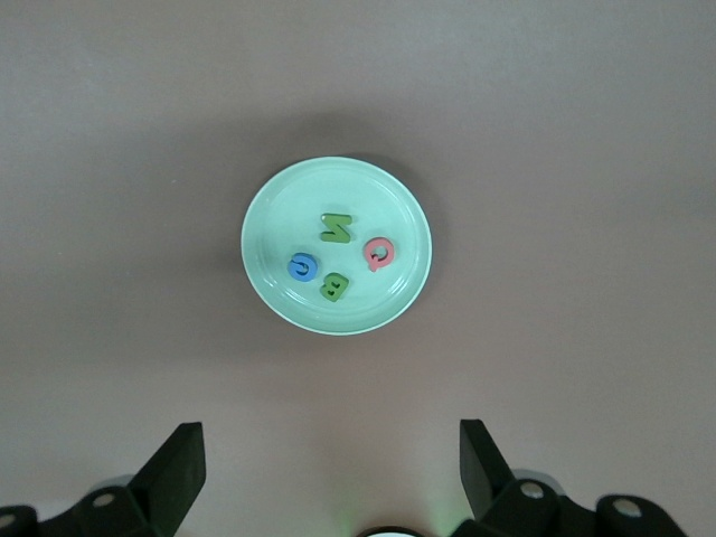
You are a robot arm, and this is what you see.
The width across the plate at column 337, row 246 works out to 0.20 m.
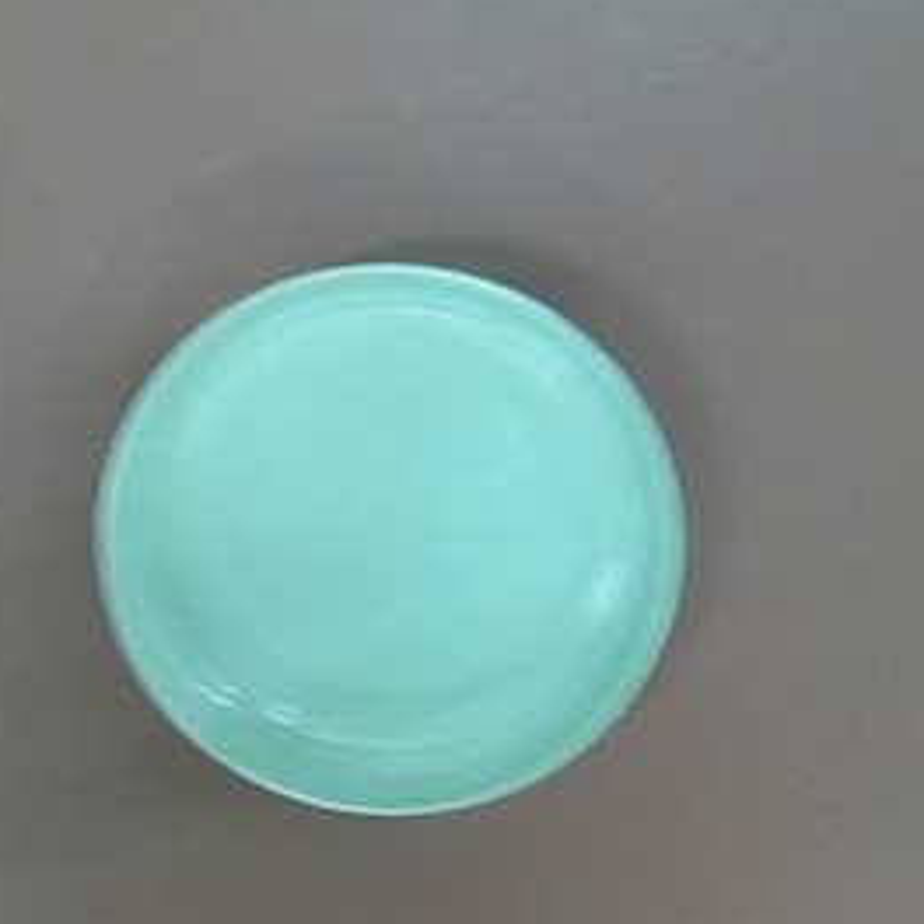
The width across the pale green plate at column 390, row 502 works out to 0.20 m.
